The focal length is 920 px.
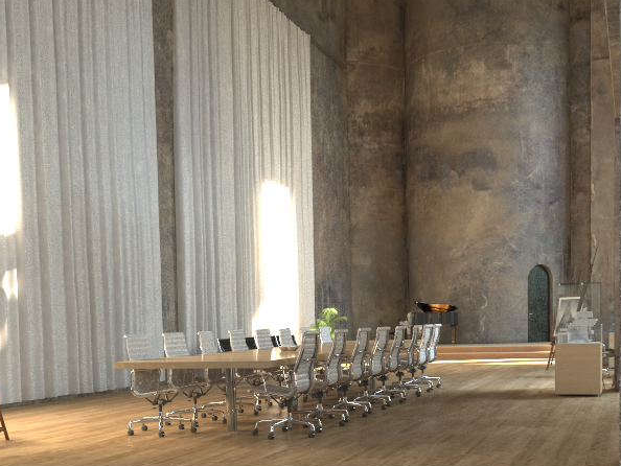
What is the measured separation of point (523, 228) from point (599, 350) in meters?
15.2

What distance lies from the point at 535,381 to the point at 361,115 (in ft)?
50.4

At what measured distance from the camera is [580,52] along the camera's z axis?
28830 mm

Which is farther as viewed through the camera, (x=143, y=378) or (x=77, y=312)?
(x=77, y=312)

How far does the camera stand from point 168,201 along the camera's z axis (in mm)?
17648

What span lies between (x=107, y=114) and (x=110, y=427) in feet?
23.2

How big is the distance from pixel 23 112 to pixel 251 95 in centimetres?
867

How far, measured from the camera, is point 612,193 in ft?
65.8

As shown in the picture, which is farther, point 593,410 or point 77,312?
point 77,312

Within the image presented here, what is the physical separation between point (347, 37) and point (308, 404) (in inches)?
758

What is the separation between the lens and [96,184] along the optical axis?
15062mm

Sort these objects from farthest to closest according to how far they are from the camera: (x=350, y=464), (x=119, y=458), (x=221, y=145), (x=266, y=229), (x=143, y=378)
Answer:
1. (x=266, y=229)
2. (x=221, y=145)
3. (x=143, y=378)
4. (x=119, y=458)
5. (x=350, y=464)

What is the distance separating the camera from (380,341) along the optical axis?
1137 cm

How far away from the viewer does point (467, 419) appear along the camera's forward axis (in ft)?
32.4

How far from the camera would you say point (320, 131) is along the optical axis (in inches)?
1047

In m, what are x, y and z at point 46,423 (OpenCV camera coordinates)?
(-3.07, 2.19, 10.42)

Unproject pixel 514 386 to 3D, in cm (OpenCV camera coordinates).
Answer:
(327, 243, 1456)

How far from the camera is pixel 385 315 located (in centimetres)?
2901

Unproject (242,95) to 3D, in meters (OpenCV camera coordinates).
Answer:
(-1.51, -2.95, 20.88)

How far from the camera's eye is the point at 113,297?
15219 mm

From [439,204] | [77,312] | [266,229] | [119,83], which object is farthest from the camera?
[439,204]

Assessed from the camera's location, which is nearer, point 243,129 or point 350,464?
point 350,464

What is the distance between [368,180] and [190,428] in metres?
20.2
